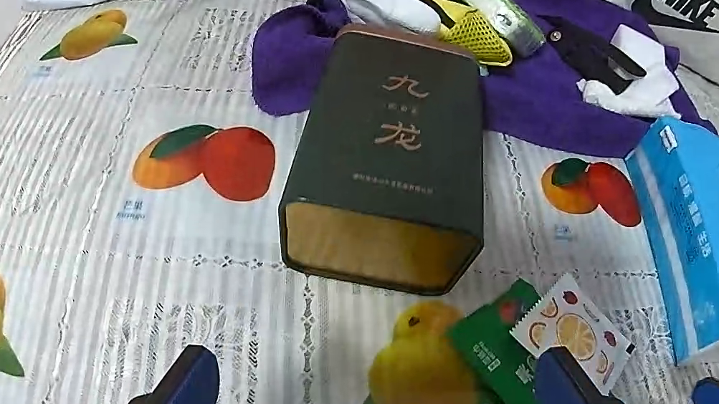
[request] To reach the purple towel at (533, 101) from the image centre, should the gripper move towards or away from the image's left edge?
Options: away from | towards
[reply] away from
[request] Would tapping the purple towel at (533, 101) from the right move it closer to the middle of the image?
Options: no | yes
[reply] yes
